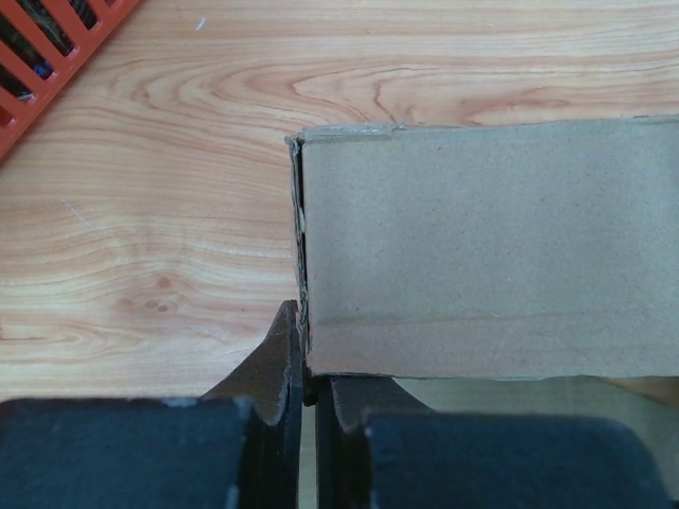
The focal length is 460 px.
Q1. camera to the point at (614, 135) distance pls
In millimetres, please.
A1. 106 millimetres

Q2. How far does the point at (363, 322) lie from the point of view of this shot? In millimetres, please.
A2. 95 millimetres

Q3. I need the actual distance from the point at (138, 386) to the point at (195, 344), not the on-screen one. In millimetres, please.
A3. 30 millimetres

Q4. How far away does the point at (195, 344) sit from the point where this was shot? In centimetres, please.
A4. 19.5 centimetres

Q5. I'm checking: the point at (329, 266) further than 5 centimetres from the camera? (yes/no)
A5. yes

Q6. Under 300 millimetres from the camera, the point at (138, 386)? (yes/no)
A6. yes

